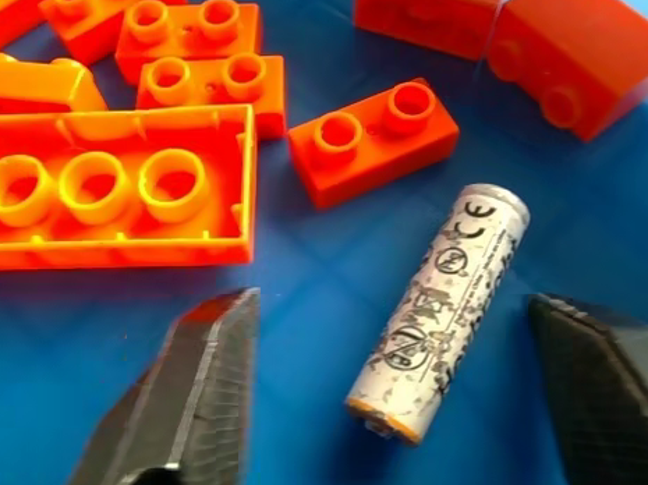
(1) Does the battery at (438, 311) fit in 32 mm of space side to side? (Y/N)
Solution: Y
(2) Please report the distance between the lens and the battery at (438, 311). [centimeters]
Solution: about 9.3 cm
